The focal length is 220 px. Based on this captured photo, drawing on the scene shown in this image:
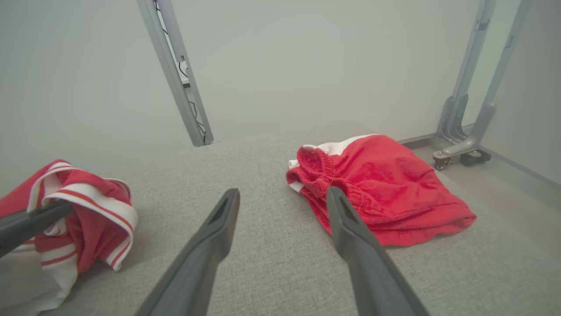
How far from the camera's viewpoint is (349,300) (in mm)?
165

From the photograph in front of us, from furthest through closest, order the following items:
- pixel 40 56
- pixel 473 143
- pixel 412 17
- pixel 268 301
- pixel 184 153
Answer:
pixel 473 143
pixel 412 17
pixel 40 56
pixel 184 153
pixel 268 301

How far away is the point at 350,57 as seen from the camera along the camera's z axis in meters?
0.684

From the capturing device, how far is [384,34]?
0.666 meters

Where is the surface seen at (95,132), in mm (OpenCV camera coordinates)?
(-538, -127, 620)

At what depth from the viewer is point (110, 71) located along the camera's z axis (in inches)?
21.80

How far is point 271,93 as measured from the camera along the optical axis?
0.692 m

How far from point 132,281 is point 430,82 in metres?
1.025

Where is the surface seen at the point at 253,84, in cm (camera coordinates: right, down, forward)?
(-8.2, -28.2, 66.3)

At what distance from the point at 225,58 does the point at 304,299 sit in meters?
0.640

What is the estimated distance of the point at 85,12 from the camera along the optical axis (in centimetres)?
47.8

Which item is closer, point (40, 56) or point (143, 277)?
point (143, 277)

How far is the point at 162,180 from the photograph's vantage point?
1.070 feet

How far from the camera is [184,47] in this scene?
1.882 ft

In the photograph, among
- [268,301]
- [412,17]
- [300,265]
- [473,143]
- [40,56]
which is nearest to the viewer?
[268,301]

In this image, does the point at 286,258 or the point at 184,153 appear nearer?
the point at 286,258

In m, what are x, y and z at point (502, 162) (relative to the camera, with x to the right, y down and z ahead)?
(0.853, -0.054, 0.794)

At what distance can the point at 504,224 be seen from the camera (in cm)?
20.7

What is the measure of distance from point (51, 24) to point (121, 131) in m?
0.288

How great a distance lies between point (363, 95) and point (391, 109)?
0.474 ft

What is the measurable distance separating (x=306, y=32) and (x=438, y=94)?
594 mm

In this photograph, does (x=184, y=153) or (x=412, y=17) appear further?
(x=412, y=17)

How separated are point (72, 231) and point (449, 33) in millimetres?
1061
